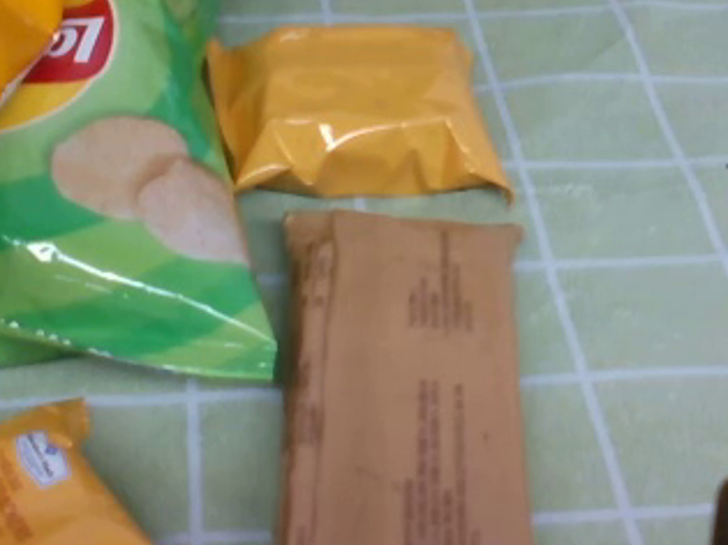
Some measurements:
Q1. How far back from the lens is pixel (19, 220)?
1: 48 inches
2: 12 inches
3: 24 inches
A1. 2

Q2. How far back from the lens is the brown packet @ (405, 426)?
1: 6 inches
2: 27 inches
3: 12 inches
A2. 3

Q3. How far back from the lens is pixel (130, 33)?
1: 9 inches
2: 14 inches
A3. 2

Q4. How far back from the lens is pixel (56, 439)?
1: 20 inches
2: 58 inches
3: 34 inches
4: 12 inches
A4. 4

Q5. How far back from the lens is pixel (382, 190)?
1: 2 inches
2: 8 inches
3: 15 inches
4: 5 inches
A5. 3

